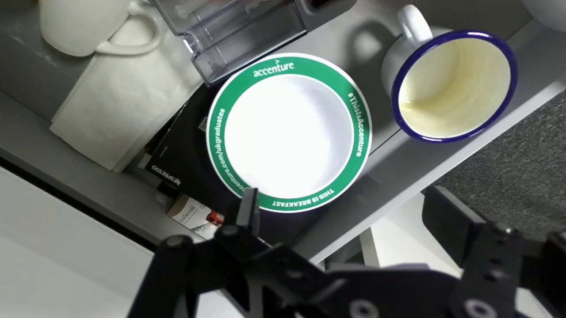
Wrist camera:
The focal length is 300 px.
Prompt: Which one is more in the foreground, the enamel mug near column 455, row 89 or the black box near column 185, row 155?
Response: enamel mug

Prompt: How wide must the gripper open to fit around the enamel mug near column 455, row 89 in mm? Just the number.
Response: 111

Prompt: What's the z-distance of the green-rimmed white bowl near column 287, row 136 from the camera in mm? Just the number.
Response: 318

